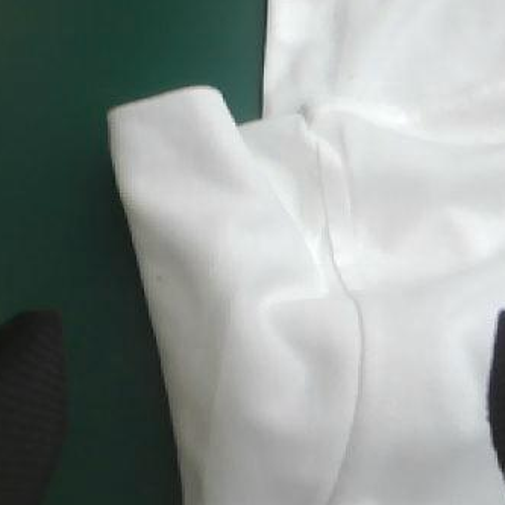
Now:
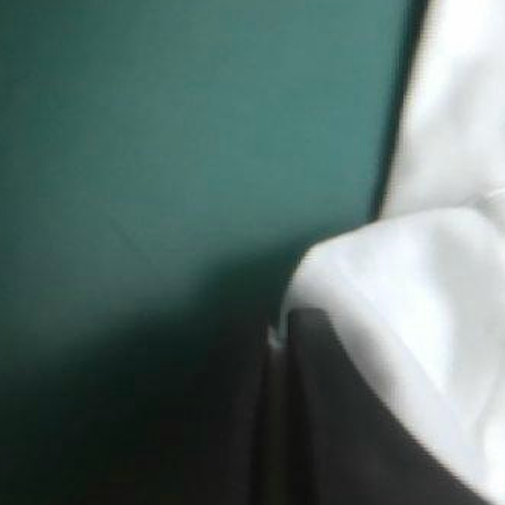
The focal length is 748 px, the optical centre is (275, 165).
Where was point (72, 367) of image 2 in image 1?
[97, 233]
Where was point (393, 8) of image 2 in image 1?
[247, 29]
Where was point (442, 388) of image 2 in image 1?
[296, 217]
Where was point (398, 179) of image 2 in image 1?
[260, 117]
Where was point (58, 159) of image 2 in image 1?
[76, 141]
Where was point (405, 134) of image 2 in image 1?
[261, 92]
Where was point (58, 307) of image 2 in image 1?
[86, 207]
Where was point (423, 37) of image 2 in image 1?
[264, 39]
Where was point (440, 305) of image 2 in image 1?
[288, 174]
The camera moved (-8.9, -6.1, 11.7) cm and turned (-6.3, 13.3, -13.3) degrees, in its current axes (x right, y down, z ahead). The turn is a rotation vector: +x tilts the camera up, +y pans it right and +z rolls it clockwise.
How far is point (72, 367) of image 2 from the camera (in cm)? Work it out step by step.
Same point in image 1: (97, 233)
Lens distortion: small
Corrected for the turn = (97, 233) rotated by (6.3, -13.3, 13.3) degrees = (-102, 85)
Parallax in y = 85 - 367 = -282 px
Pixels from centre = 85 - 165 = -80 px
Depth = (focal length · move down - pixels from centre · move ahead) / parallax = (748 · (-6.1) - (-80) · 11.7) / (-282) = (-4562.8 - (-936)) / (-282) = -3626.8 / (-282) = 12.9 cm
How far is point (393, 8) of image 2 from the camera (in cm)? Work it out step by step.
Same point in image 1: (247, 29)
Lens distortion: small
Corrected for the turn = (247, 29) rotated by (6.3, -13.3, 13.3) degrees = (111, -87)
Parallax in x = 111 - 393 = -282 px
Pixels from centre = 111 - 275 = -164 px
Depth = (focal length · move right - pixels from centre · move ahead) / parallax = (748 · (-8.9) - (-164) · 11.7) / (-282) = (-6657.2 - (-1918.8)) / (-282) = -4738.4 / (-282) = 16.8 cm
